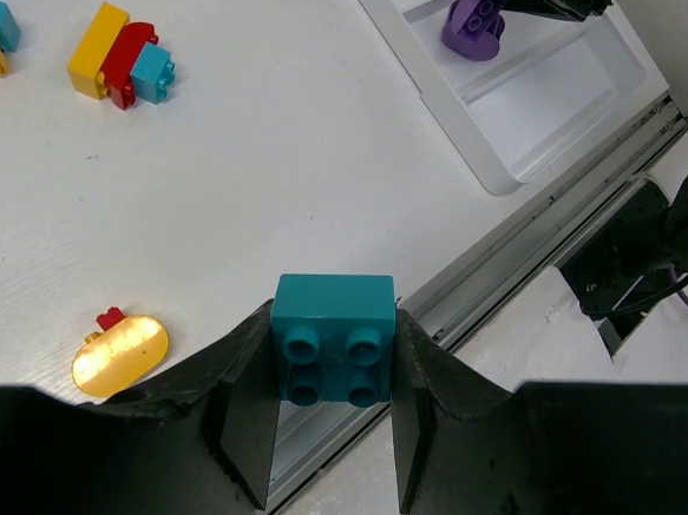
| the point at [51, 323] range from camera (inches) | 13 |
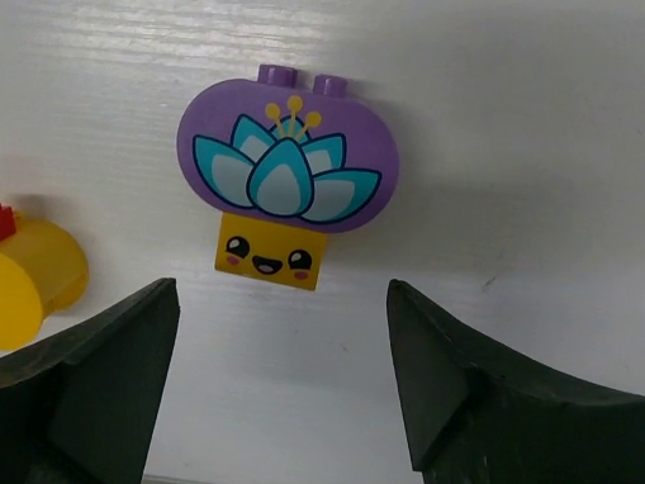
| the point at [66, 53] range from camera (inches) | 6 |
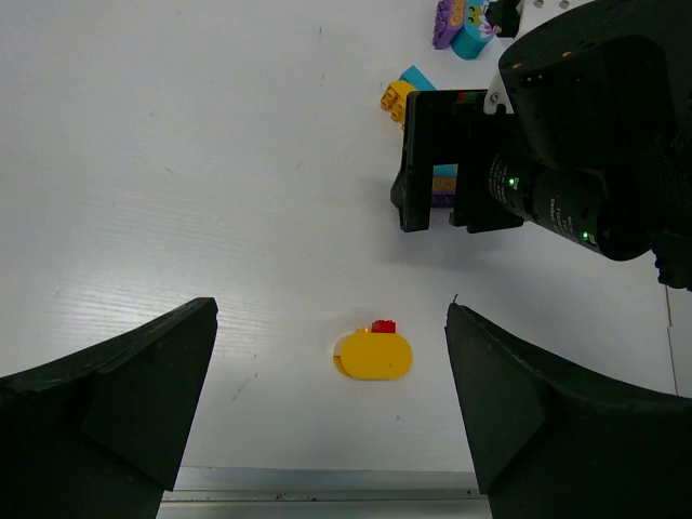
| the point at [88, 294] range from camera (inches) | 13 |
